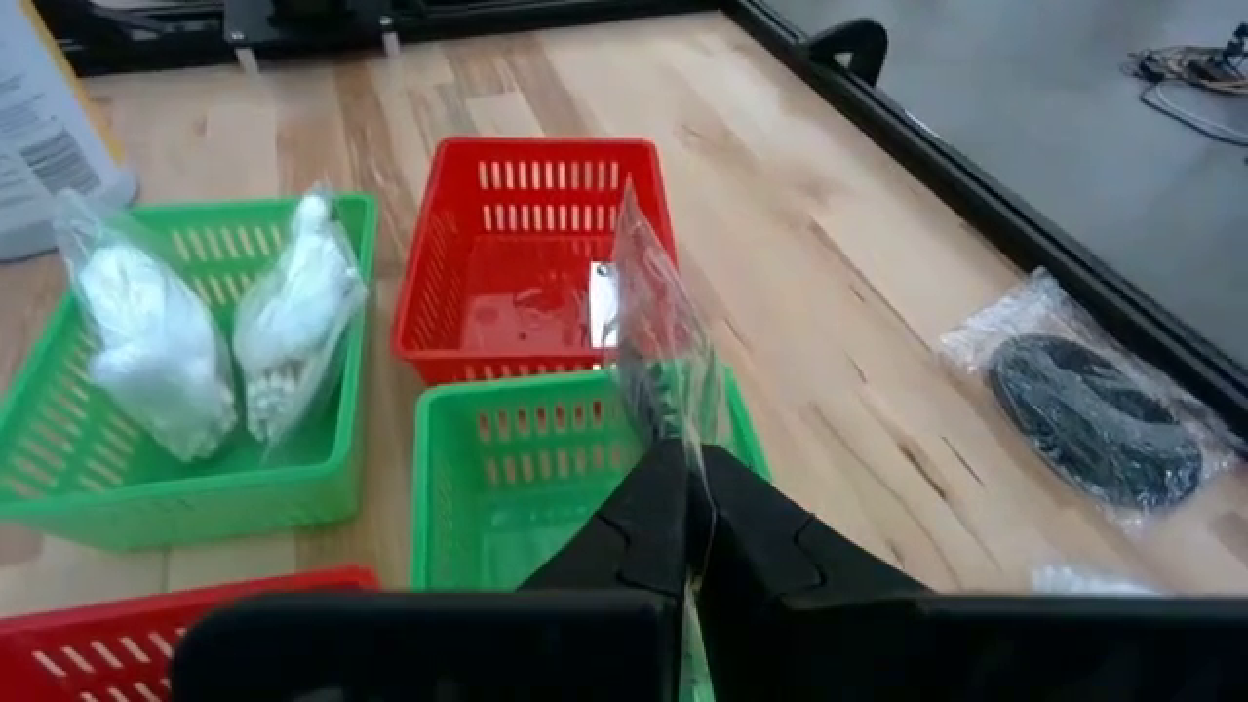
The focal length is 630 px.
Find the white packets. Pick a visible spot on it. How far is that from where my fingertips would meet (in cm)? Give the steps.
Where the fingertips would meet: pixel (685, 461), depth ≈ 10.9 cm
White packets: pixel (205, 320), depth ≈ 24.9 cm
Ahead = object depth − fingertip depth = 24.9 − 10.9 = 14.0 cm
Right of the fingertips ≈ -17.6 cm
Down from the fingertips ≈ -3.1 cm
Distance = √(ahead² + right² + down²) = √(14.0² + (-17.6)² + (-3.1)²) = 22.7 cm
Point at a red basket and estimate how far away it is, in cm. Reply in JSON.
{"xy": [527, 254], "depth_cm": 35.6}
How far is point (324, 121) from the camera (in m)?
0.443
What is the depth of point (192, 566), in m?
0.234
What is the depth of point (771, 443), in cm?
28.3
